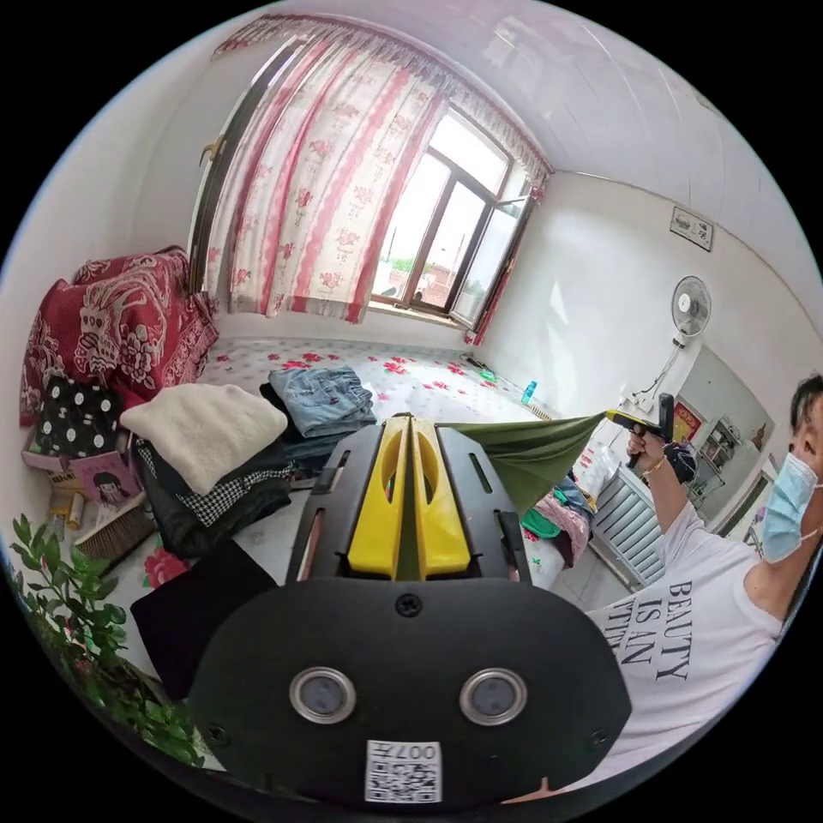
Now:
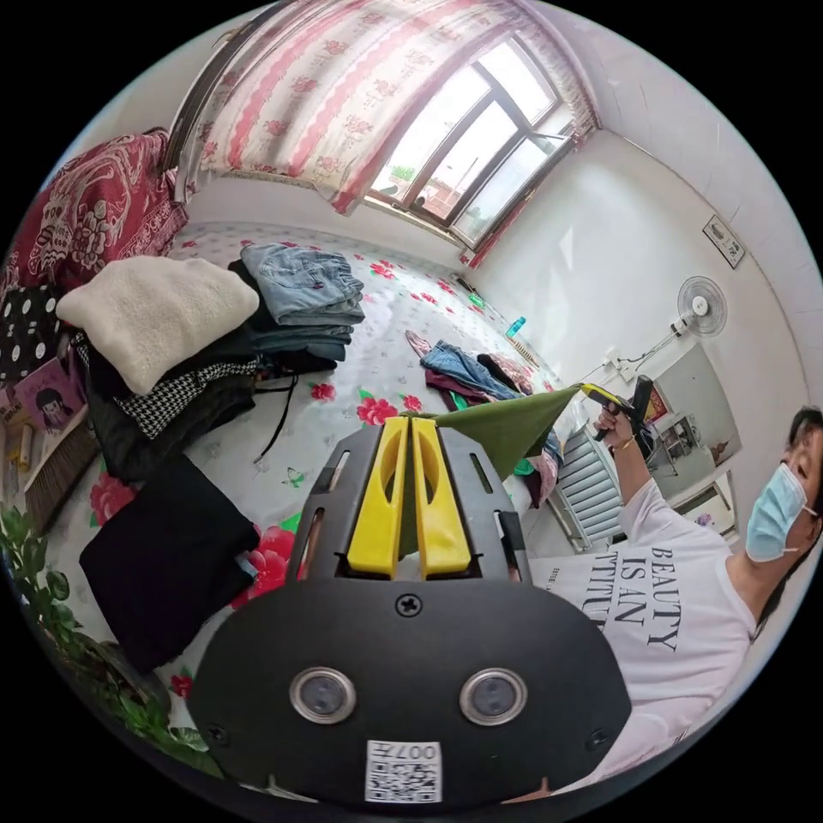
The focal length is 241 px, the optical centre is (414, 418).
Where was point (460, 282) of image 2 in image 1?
[470, 361]
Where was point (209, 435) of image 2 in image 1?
[253, 526]
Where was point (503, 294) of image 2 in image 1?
[511, 362]
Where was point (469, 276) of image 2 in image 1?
[476, 353]
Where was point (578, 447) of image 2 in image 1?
[616, 494]
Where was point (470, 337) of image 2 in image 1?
[484, 414]
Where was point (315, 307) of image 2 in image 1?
[333, 420]
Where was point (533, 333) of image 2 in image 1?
[547, 394]
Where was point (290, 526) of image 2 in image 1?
hidden
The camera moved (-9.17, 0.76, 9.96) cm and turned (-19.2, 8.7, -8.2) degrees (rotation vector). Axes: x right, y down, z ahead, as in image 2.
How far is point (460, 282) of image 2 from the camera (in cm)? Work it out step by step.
In image 1: (470, 361)
Lens distortion: too large to triangulate
Depth by eye: about 233.8 cm
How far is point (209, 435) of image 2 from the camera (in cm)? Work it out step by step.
In image 1: (253, 526)
Lens distortion: too large to triangulate
Depth by eye: about 43.8 cm
